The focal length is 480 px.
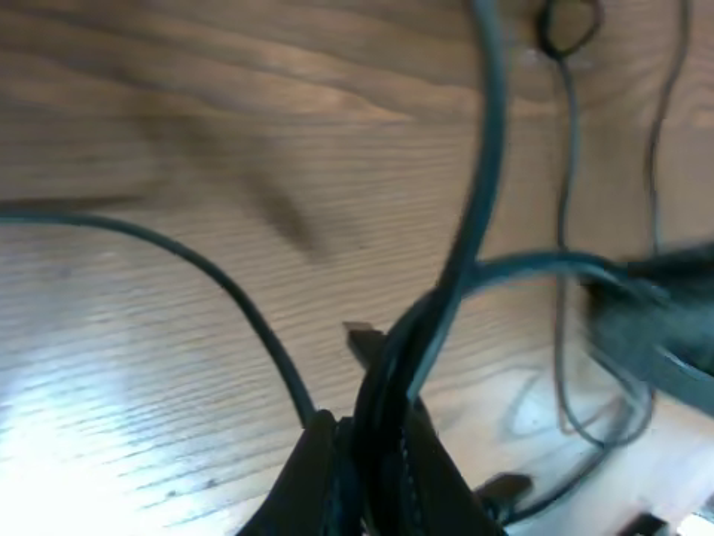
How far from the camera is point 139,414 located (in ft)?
0.65

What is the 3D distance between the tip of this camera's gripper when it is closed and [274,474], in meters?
0.16

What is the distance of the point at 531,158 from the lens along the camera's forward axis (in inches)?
12.94

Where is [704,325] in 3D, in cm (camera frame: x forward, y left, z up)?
(8.4, -6.2, -1.0)

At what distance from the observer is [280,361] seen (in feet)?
0.77

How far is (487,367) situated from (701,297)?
246 millimetres

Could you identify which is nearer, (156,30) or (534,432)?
(156,30)

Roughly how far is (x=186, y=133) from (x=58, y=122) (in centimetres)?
4.5

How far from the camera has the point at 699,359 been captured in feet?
0.30

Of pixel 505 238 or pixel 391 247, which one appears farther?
pixel 505 238

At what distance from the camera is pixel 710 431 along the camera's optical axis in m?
0.57

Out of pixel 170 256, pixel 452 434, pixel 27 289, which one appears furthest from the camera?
pixel 452 434

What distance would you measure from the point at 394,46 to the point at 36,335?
0.694 ft

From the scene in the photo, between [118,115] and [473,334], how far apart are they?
0.760 feet

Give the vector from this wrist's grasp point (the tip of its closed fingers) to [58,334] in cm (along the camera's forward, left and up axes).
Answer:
(8.5, 11.2, 0.9)

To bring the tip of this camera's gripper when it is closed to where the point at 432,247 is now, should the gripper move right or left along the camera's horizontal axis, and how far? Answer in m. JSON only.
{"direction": "right", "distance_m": 0.043}

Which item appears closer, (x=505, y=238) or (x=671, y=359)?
(x=671, y=359)

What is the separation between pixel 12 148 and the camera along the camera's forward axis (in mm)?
168

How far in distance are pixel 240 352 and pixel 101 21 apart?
5.58 inches

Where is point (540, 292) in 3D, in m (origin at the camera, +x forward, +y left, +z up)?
(0.348, -0.134, -0.018)

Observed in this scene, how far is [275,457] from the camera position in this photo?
0.776 ft

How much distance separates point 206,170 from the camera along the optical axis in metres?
0.20

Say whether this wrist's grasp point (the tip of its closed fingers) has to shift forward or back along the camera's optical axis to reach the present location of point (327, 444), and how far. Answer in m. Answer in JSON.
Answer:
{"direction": "back", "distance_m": 0.021}

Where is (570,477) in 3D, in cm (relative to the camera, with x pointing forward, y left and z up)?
(39.5, -17.8, -17.4)

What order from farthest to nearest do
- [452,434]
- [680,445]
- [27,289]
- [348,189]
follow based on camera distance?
[680,445] → [452,434] → [348,189] → [27,289]

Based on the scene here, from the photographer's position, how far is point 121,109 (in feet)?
0.61

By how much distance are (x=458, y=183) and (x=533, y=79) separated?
10.1cm
